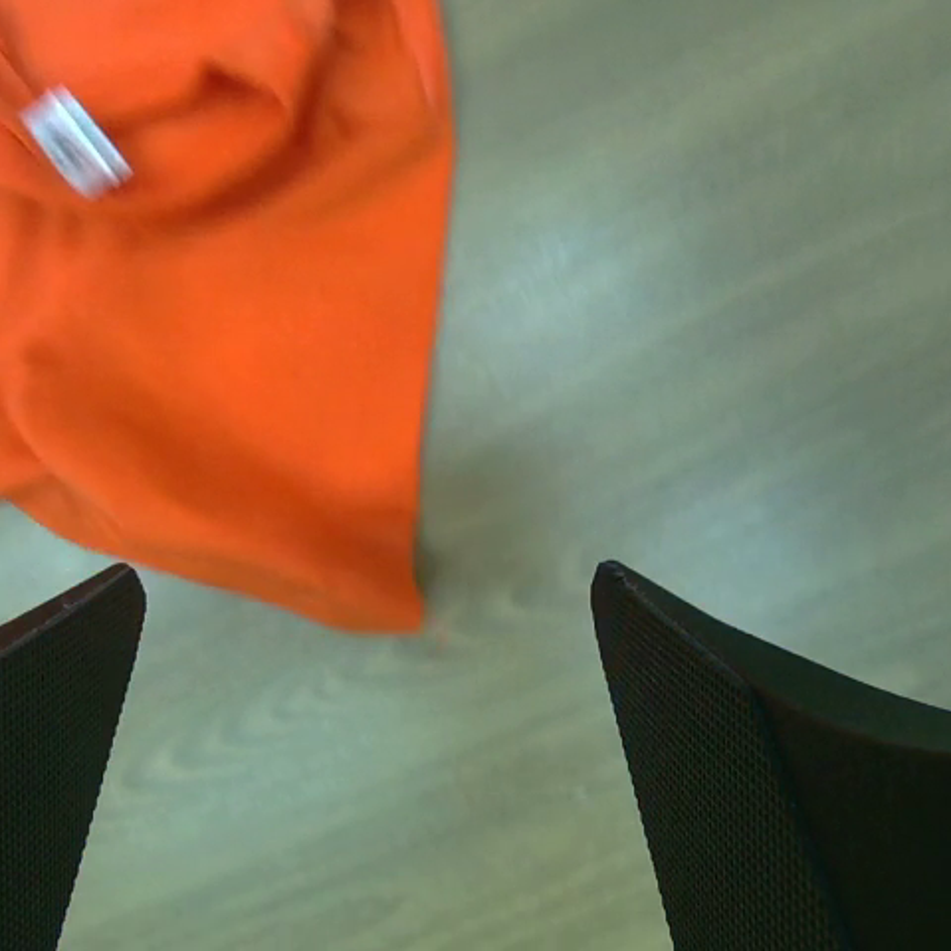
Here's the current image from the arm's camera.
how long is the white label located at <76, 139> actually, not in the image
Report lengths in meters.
It comes to about 0.033 m.
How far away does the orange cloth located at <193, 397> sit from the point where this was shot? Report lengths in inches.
The depth is 9.9 in.
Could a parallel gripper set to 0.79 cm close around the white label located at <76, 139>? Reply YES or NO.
NO
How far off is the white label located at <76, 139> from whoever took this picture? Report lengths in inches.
9.1 in from the camera.
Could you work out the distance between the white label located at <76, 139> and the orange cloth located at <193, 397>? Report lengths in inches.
Estimated: 3.3 in.
